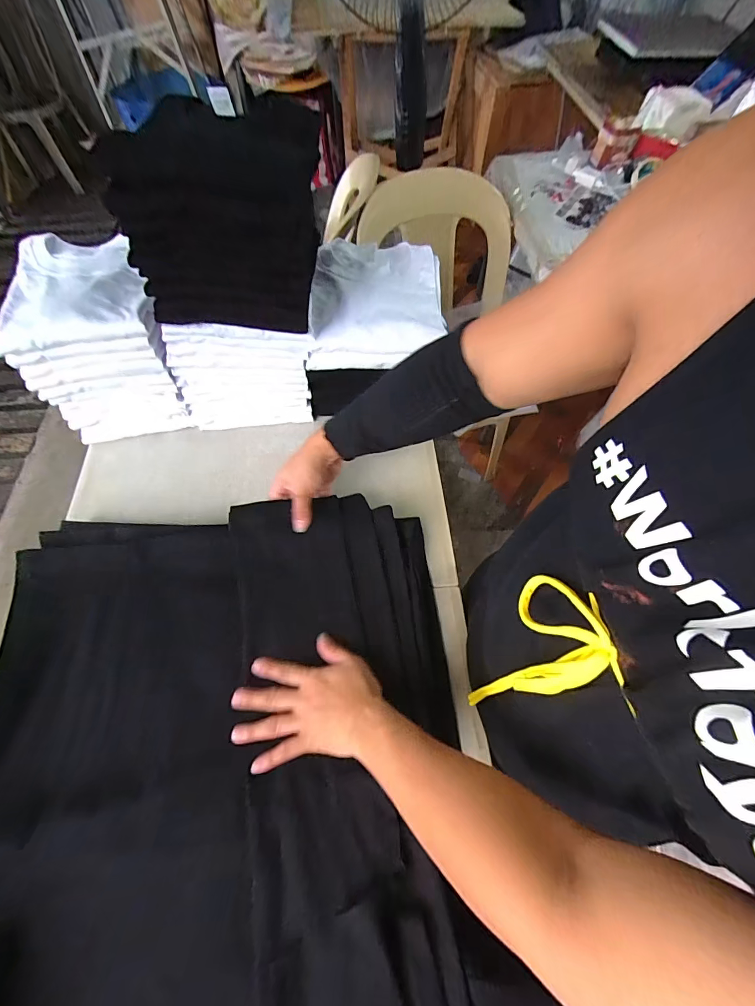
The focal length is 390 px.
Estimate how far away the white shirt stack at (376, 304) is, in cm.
63.9
